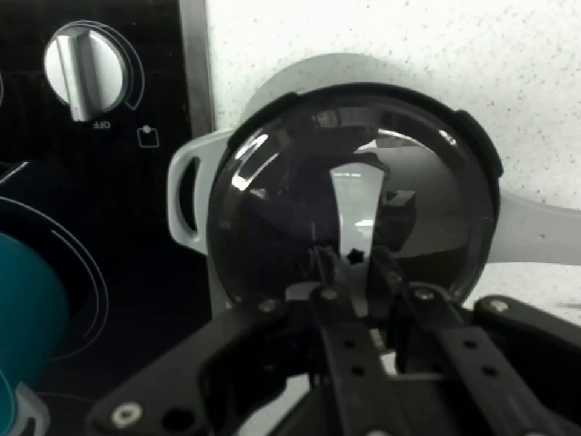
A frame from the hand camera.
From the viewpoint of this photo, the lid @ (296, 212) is 6.5 inches away.
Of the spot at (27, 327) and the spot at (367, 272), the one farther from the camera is the spot at (27, 327).
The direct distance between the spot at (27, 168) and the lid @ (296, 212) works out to 6.9 inches.
